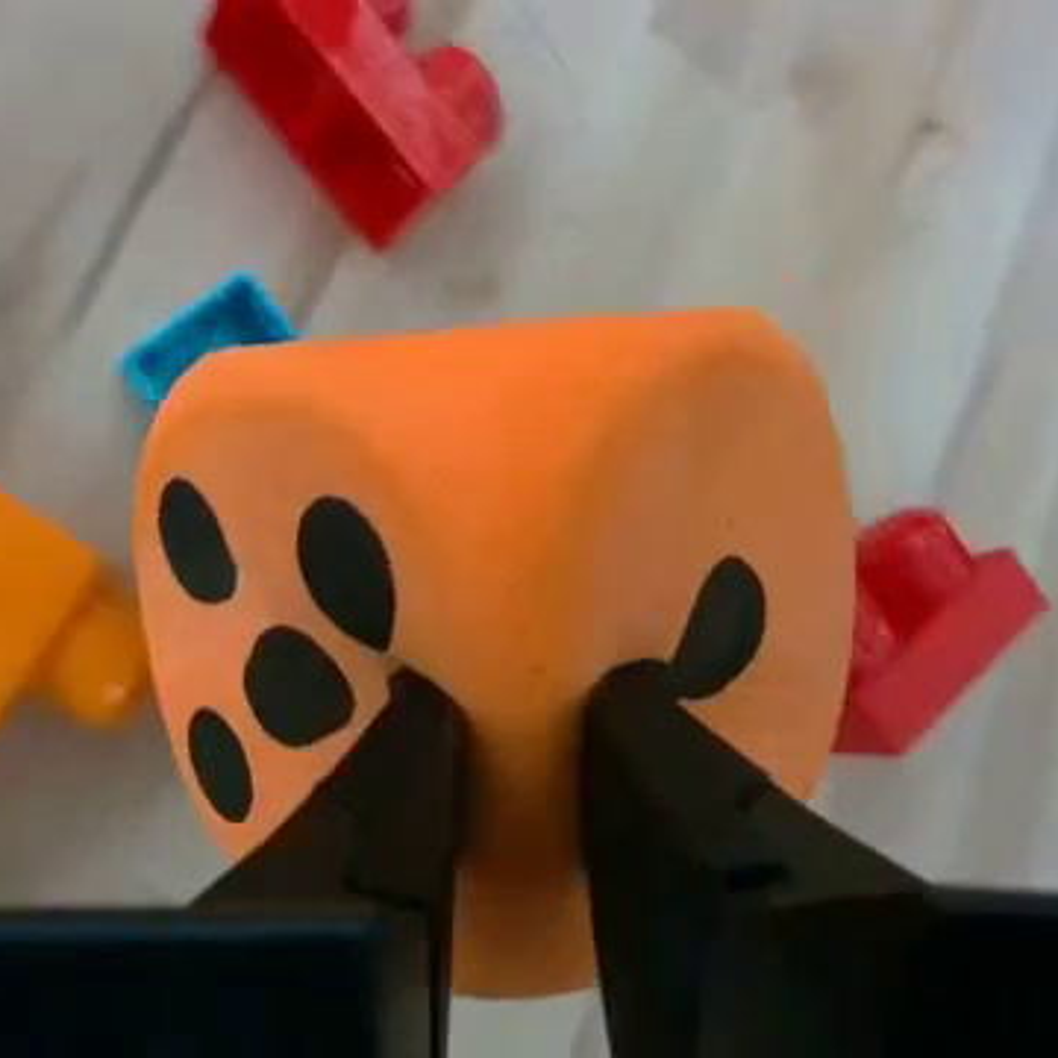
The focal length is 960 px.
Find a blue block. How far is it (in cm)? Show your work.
Location: (233, 318)
Endpoints: (125, 375), (273, 302)
Size in pixels = √((273 − 125)² + (375 − 302)²) = 165 px
Real size ≈ 3.3 cm
Distance from the camera = focal length × real size ÷ size in pixels = 960 × 3.3 ÷ 165 = 19.2 cm
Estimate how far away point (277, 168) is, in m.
0.218
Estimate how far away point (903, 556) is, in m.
0.240
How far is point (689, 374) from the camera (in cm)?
9.7
